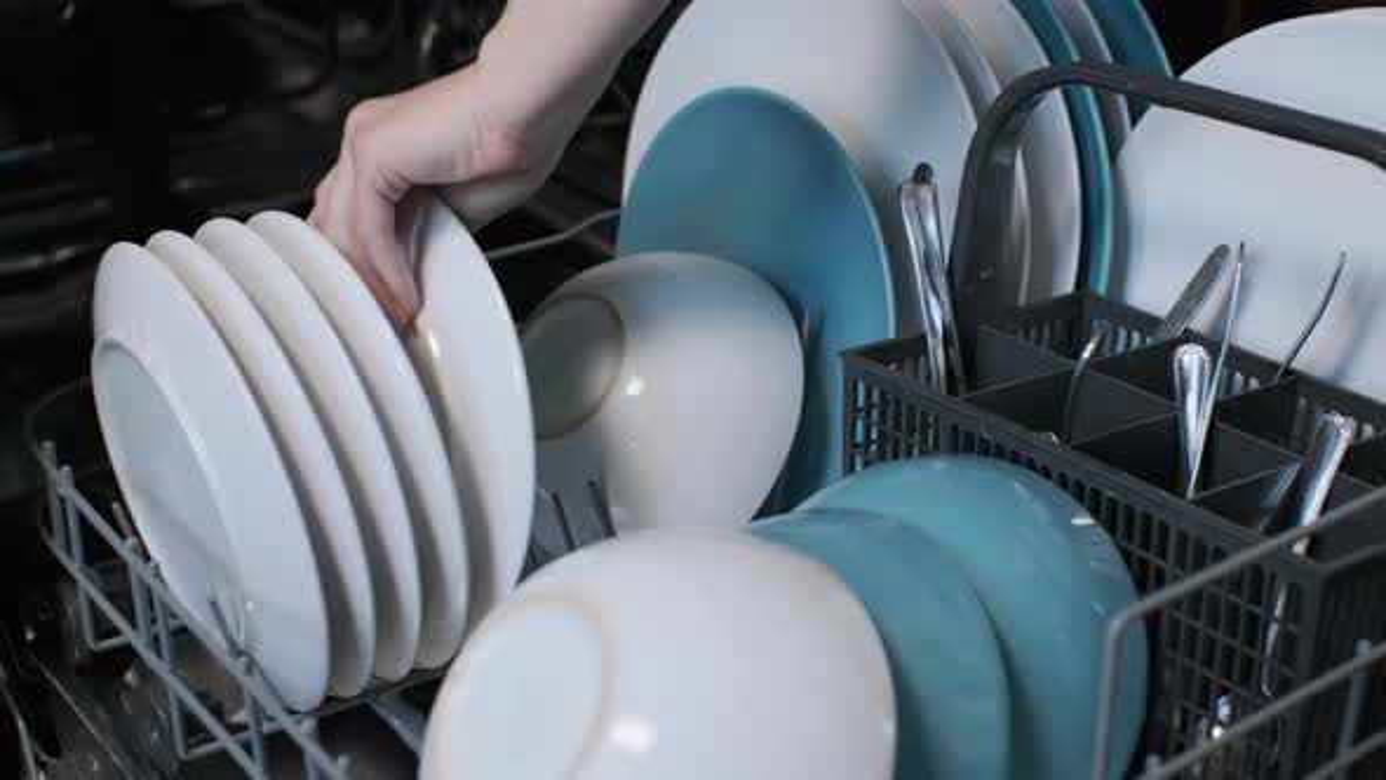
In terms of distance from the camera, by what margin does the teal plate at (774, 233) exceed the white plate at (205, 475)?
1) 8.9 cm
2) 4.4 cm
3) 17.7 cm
3)
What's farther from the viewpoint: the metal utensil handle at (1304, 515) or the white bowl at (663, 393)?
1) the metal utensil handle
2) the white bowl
2)
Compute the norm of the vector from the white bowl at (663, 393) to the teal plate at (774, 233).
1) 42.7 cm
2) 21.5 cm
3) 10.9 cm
3)
